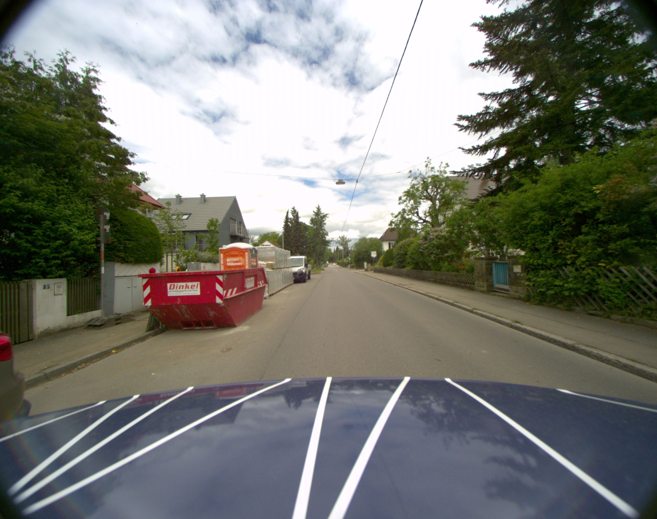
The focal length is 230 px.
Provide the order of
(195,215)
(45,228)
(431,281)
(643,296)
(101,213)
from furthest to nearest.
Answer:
(195,215)
(431,281)
(101,213)
(45,228)
(643,296)

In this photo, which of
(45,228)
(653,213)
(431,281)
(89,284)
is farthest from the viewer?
(431,281)

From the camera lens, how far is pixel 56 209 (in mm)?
4937

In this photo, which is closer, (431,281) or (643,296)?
(643,296)

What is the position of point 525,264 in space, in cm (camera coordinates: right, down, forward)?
(572, 7, 675)

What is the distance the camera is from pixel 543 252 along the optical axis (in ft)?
20.2

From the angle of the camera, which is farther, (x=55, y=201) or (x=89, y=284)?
(x=89, y=284)

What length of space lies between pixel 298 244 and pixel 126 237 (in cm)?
4834

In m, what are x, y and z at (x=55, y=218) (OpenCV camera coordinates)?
(-5.70, -0.91, 4.79)

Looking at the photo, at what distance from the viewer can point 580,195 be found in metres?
5.22

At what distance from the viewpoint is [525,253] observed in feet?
22.5

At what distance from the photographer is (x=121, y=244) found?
6.52 metres

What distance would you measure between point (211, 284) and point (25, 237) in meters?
3.88

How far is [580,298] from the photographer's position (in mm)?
5378

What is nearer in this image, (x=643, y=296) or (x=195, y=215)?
(x=643, y=296)

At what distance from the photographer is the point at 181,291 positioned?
4.85 meters

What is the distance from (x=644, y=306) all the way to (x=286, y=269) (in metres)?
14.0

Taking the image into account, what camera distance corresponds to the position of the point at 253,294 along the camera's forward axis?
22.3ft

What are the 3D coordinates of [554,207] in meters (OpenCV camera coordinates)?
(5.53, -1.35, 5.68)

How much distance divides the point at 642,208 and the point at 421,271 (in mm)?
12474

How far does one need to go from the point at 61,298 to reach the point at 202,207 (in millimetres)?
29353

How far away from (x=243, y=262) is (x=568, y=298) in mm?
9301

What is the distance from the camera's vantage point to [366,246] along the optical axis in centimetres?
4945
